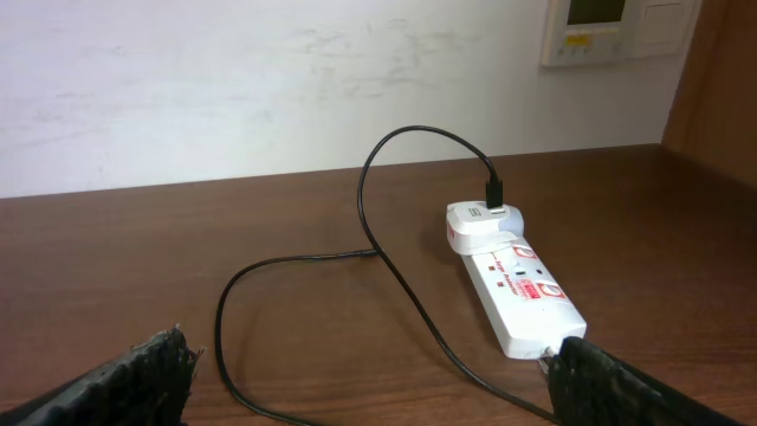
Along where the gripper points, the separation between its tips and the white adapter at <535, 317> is 16.4 cm.
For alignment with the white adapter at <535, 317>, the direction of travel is right.
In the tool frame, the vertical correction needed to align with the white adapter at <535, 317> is 12.6 cm down.
